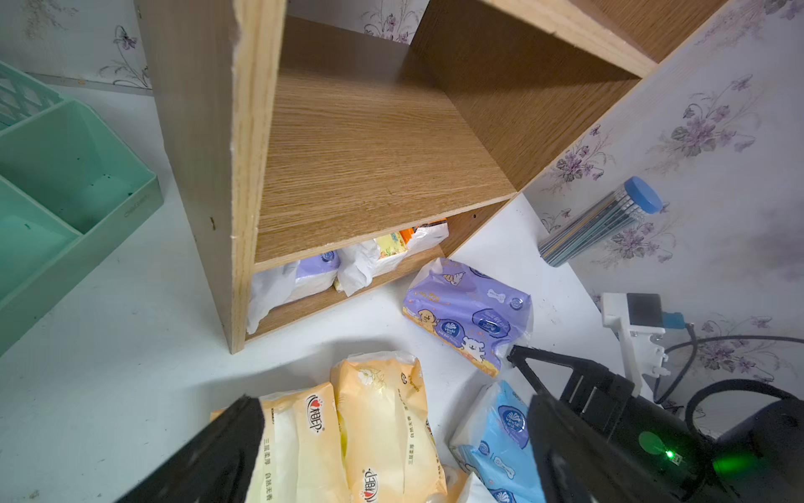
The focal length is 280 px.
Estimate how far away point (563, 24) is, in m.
0.133
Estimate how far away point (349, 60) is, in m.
0.319
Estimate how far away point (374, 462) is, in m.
0.245
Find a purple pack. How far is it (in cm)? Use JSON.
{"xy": [473, 311], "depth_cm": 32.9}
